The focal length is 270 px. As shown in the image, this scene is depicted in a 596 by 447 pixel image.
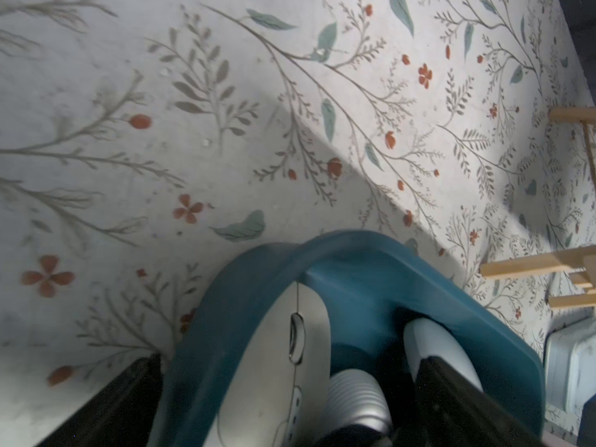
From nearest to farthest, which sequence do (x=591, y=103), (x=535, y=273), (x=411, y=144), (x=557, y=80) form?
(x=411, y=144), (x=535, y=273), (x=557, y=80), (x=591, y=103)

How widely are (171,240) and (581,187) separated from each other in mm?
556

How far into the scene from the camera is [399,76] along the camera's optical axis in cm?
19.0

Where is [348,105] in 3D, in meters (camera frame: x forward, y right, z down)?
(0.168, 0.031, -0.068)

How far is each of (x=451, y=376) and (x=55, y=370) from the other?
0.139 meters

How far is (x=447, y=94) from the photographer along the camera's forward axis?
8.76 inches

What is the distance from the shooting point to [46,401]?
9.9cm

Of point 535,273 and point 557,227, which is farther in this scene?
point 557,227

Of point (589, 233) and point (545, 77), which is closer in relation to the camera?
point (545, 77)

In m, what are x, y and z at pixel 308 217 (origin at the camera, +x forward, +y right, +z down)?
(0.157, 0.006, -0.004)

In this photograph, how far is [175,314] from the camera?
0.399 ft

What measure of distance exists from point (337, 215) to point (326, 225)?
0.010m

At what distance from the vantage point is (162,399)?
9.6 cm

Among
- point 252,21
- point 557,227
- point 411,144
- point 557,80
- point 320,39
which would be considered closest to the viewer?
point 252,21

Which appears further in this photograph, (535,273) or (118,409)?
(535,273)

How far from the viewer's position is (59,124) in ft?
0.310

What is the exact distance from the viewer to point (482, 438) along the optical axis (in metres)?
0.069

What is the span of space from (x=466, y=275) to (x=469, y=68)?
0.170 meters

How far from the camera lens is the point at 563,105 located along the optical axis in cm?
35.7

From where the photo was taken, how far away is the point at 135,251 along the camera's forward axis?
0.111 meters

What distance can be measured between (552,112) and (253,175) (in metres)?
0.390

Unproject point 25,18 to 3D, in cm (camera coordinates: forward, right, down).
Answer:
(8.7, -9.4, -6.6)
